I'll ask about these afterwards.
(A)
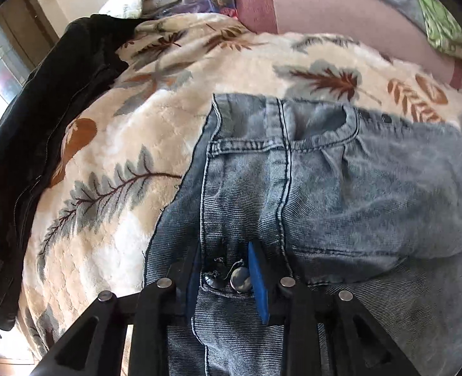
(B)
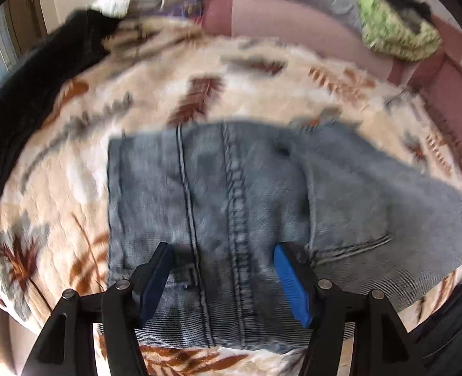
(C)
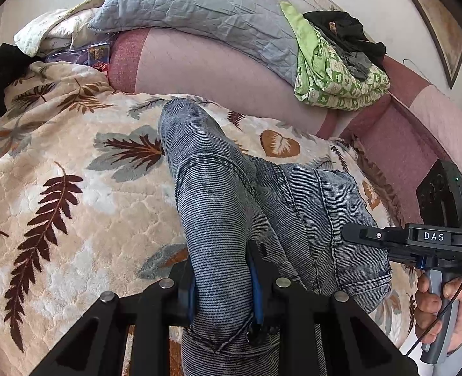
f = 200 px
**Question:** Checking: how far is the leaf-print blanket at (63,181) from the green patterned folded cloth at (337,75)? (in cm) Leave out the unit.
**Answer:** 63.3

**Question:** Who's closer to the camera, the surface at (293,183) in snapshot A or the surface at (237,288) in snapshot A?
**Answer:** surface at (237,288) in snapshot A

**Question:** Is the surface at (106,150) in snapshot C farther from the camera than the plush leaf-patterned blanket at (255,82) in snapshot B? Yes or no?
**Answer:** No

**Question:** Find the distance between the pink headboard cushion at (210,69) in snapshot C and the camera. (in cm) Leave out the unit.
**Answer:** 44.5

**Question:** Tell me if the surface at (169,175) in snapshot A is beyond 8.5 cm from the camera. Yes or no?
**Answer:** Yes

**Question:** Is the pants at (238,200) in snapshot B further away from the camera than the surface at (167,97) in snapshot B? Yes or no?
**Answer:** No

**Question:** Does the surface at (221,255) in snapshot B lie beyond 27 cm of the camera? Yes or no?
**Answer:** No

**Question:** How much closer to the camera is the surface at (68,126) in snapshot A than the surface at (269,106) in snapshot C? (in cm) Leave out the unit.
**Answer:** 34.2

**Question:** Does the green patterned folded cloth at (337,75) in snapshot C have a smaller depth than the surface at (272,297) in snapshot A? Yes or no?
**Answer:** No

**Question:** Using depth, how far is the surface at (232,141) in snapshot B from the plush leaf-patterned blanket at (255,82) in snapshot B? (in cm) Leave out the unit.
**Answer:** 19.9

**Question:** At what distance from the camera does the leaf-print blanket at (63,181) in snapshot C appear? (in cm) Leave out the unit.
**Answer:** 18.2

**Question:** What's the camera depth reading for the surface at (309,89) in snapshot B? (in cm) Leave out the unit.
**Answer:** 30.5

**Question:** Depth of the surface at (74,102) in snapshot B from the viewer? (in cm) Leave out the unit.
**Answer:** 21.3

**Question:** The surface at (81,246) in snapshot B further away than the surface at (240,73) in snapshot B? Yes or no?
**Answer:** No

